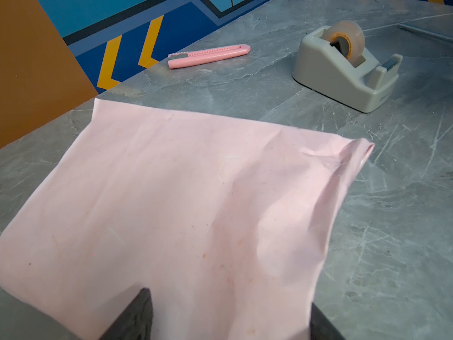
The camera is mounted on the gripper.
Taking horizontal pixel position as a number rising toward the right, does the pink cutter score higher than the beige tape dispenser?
no
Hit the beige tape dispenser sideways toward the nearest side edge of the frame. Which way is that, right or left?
right
